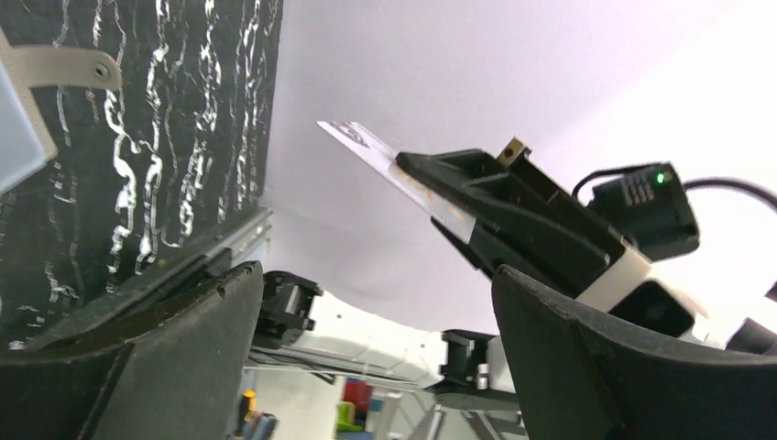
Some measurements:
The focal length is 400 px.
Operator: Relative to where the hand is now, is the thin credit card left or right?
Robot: Left
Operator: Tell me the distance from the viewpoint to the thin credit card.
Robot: Roughly 20.7 cm
